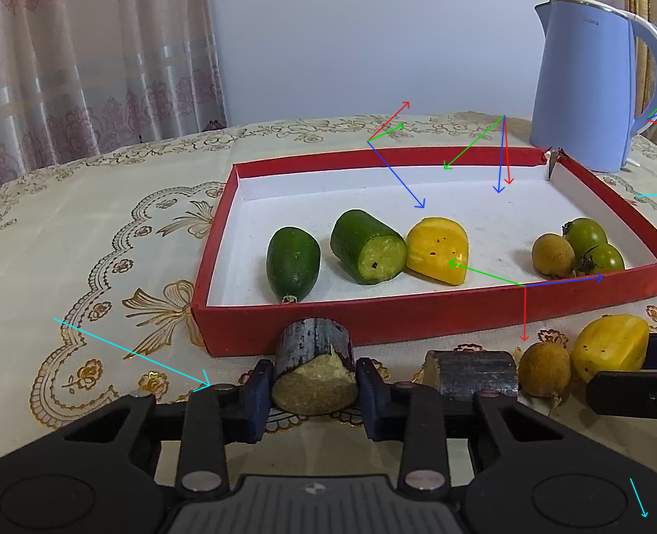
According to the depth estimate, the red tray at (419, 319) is 18 cm from the camera.
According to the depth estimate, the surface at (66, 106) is 70 cm from the camera.
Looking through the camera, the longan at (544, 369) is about 15 cm away.
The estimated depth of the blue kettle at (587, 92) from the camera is 37 cm.
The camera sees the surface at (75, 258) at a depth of 27 cm.
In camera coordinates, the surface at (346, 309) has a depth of 17 cm.
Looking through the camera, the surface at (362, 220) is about 22 cm away.
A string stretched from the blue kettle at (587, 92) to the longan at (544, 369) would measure 42 cm.
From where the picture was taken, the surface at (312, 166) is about 32 cm away.
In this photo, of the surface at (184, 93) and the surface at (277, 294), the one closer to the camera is the surface at (277, 294).
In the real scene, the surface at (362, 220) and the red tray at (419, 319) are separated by 7 cm, point to point.
